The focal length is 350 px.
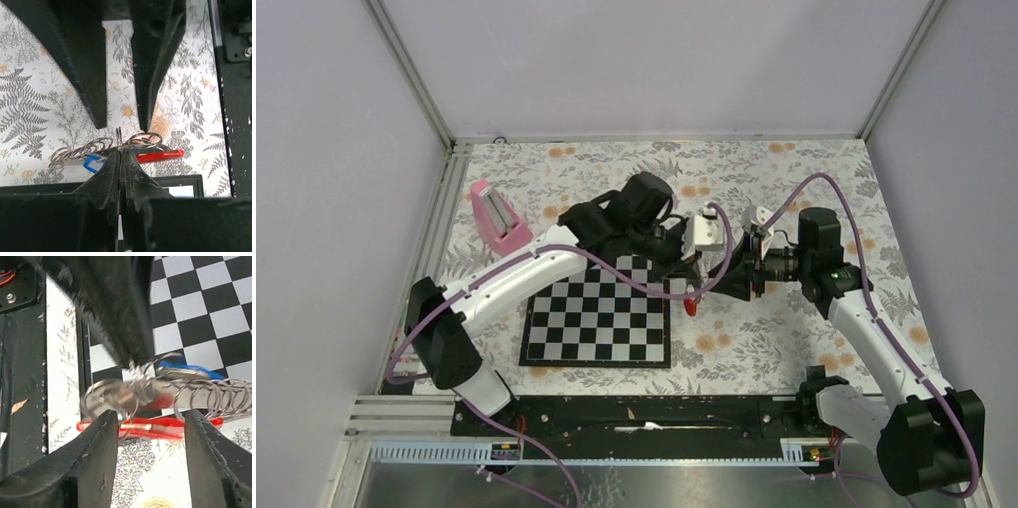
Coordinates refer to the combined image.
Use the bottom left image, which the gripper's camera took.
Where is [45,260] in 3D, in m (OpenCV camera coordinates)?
(-0.024, -0.037, 0.106)

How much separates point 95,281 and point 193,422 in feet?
0.196

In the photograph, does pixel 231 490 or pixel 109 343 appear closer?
pixel 231 490

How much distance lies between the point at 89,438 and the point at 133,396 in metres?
0.049

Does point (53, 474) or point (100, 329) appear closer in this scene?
point (53, 474)

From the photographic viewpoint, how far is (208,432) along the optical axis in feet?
0.365

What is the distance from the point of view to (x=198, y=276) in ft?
1.339

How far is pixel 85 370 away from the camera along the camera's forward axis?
39.8 centimetres

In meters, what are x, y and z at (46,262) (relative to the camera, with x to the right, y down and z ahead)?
(-0.024, -0.037, 0.107)

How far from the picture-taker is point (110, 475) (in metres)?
0.125

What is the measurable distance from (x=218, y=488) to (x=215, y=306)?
336mm

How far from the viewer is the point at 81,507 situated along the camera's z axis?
0.079 metres

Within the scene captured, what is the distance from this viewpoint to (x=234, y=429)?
13.17 inches

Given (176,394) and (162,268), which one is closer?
(176,394)

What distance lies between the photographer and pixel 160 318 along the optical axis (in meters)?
0.397

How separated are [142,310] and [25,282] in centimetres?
43.8

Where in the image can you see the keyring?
(210, 396)

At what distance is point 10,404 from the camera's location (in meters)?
0.435
